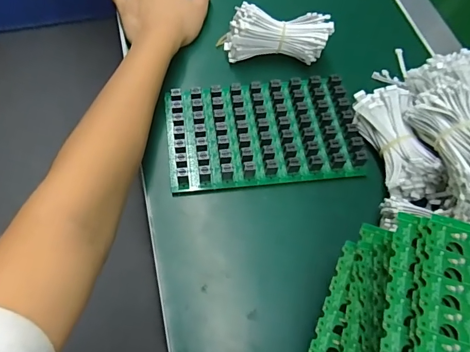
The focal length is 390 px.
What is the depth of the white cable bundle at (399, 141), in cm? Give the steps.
Edges: (374, 90), (423, 198)
True size ≈ 11.1 cm
Apparent size = √((423 - 374)² + (198 - 90)²) = 119 px
Distance = focal length · true size / apparent size = 390 · 11.1 / 119 = 36.4 cm
